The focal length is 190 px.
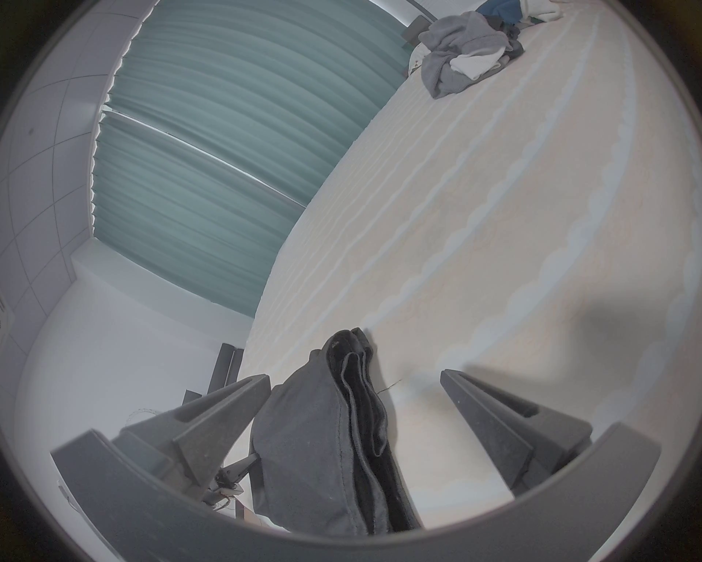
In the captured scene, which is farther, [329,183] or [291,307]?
[329,183]

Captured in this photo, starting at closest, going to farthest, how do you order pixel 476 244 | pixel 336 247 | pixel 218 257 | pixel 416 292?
pixel 476 244, pixel 416 292, pixel 336 247, pixel 218 257

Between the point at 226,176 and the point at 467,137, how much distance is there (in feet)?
5.658

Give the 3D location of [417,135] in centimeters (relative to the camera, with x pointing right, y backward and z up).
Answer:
(12.6, -29.2, 27.5)

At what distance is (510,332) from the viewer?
0.085 meters

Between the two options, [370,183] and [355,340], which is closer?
[355,340]

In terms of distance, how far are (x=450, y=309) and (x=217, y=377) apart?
231.0cm

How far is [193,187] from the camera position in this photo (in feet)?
4.076

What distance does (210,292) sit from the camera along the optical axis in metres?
1.961

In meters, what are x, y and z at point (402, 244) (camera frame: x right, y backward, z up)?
(0.057, -0.201, 0.040)

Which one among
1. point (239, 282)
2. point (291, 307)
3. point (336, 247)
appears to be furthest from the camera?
point (239, 282)

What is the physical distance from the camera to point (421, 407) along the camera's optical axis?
10.8cm

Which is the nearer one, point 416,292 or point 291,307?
point 416,292

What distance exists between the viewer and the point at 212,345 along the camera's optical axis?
1.891m

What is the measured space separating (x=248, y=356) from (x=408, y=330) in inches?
29.14

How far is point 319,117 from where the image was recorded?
1.101 metres

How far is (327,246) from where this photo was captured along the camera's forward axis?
415mm

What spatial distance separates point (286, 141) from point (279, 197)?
45.6 cm

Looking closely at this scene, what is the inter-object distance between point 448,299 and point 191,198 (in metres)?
2.047

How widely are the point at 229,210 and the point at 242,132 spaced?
67.2 cm

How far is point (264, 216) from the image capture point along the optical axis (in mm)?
1540

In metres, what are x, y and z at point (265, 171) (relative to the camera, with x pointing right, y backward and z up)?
(-0.677, -1.297, 0.863)

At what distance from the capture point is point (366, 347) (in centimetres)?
16.4
